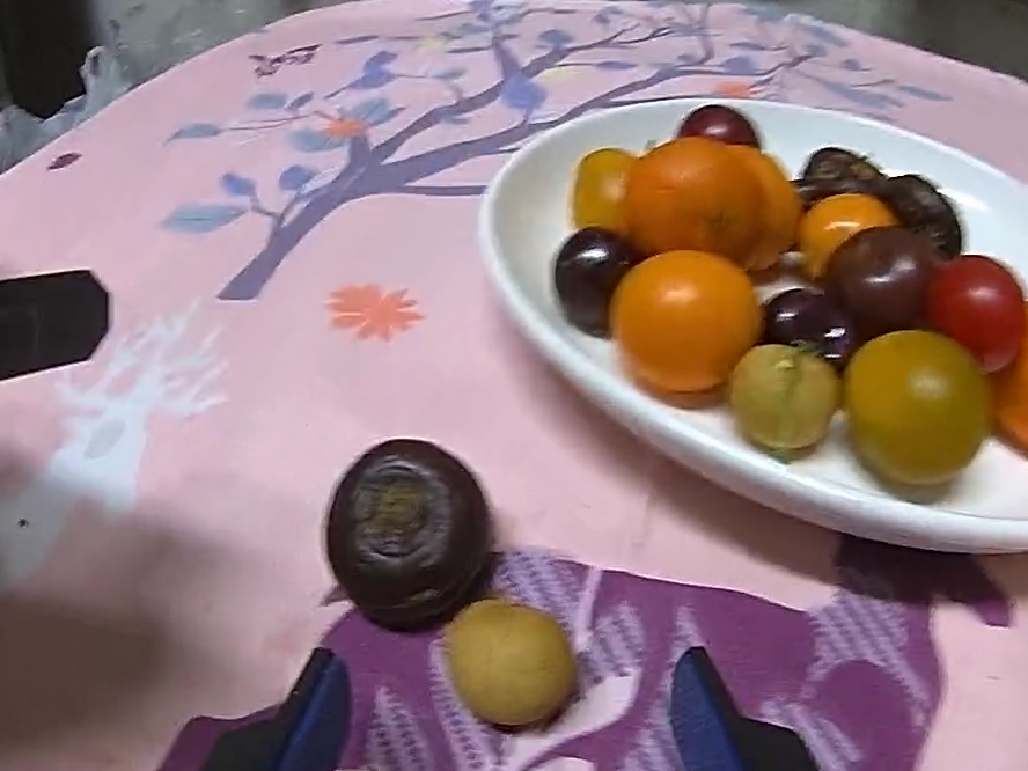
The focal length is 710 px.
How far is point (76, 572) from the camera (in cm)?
16.9
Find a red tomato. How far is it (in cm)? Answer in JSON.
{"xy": [974, 298], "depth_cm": 14.8}
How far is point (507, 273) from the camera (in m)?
0.185
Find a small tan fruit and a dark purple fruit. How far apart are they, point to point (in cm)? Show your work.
Small tan fruit: at (505, 653), depth ≈ 12.6 cm
Dark purple fruit: at (588, 266), depth ≈ 19.2 cm
Offset in the image plane ≈ 9.4 cm
Depth offset = 19.2 - 12.6 = 6.6 cm
Distance = √(offset in the image plane² + depth offset²) = √(9.4² + 6.6²) = 11.5 cm
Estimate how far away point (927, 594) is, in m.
0.147
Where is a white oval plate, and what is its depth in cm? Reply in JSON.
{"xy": [1006, 501], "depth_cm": 15.6}
